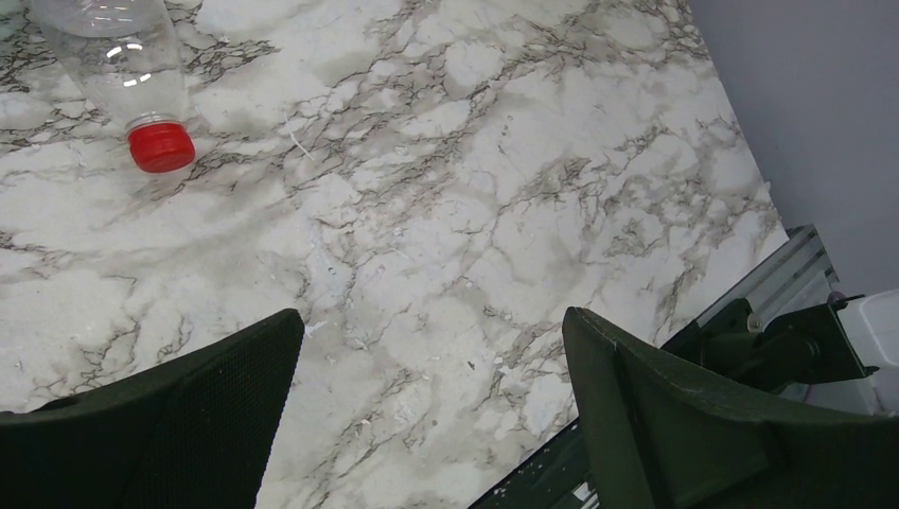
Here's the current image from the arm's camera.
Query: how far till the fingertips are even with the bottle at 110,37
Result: roughly 0.188 m
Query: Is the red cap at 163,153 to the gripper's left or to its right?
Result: left
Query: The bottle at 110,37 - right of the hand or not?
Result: no
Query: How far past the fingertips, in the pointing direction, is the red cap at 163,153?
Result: roughly 0.132 m
